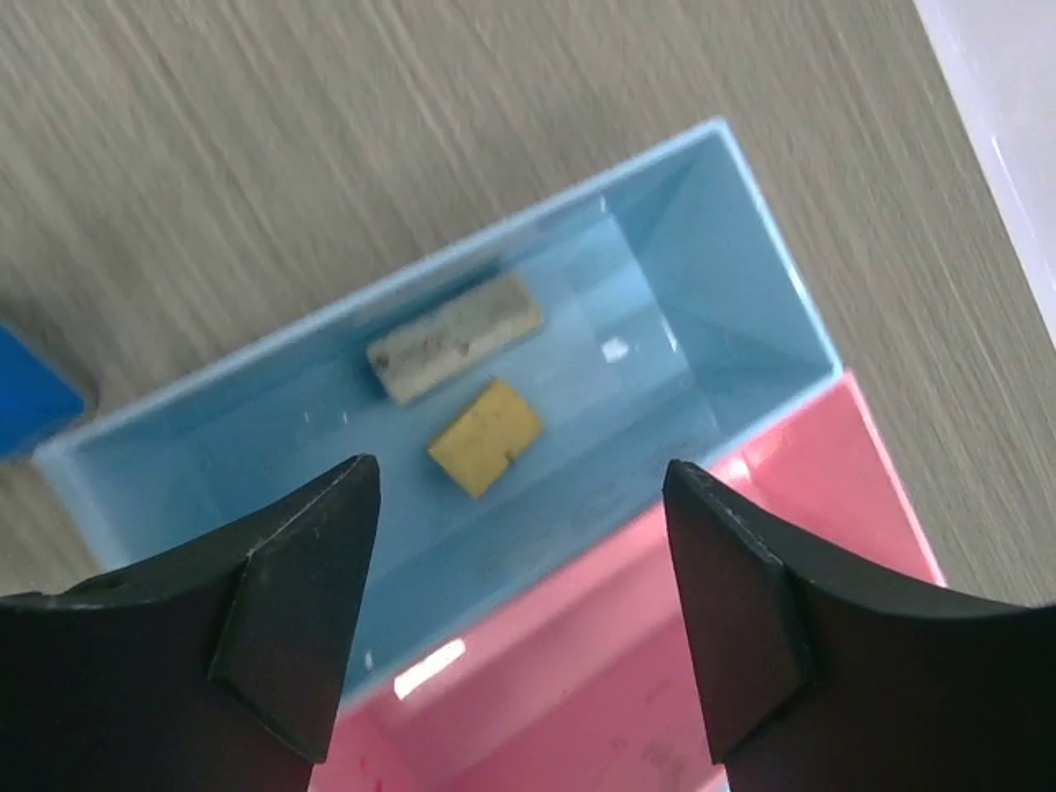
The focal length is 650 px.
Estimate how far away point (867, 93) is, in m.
0.26
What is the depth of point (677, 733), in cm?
18.3
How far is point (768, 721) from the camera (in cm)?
8.5
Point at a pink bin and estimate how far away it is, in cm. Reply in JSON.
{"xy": [566, 692], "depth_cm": 22.4}
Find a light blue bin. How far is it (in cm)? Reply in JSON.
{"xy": [680, 342], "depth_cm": 23.1}
